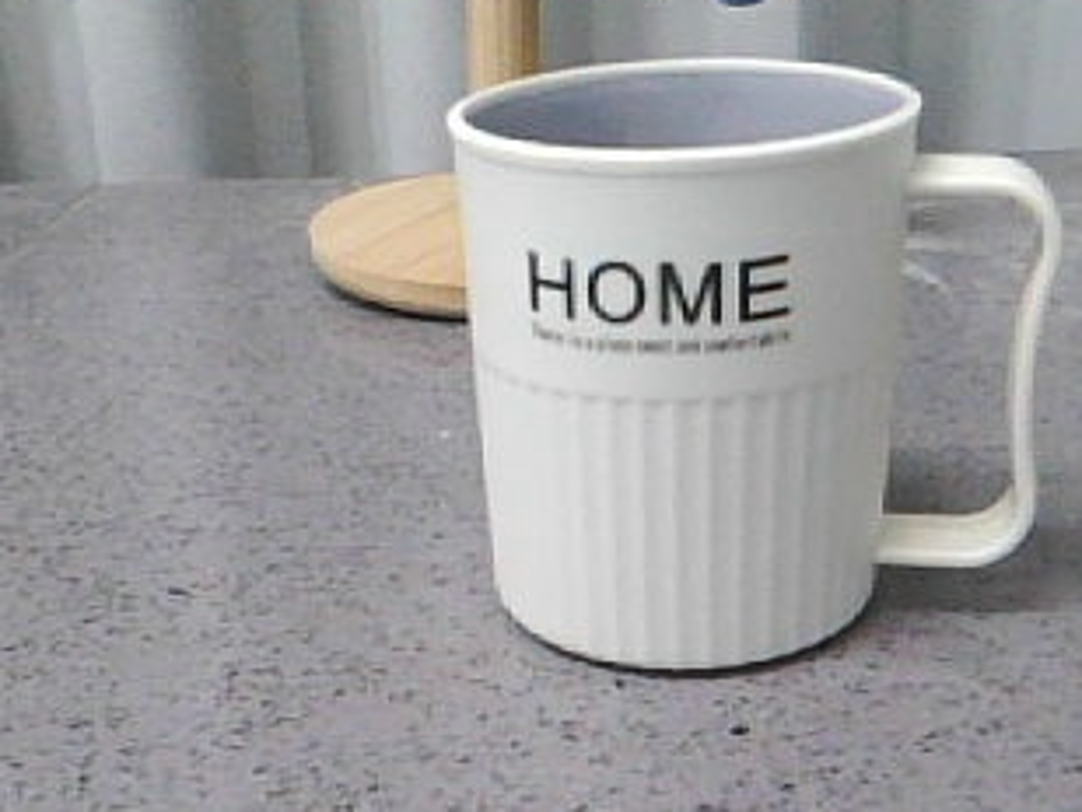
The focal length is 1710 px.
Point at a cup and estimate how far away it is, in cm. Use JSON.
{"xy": [684, 225], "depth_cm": 26.5}
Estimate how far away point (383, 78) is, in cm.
67.1
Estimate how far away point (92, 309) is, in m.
0.535
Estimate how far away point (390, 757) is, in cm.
29.2
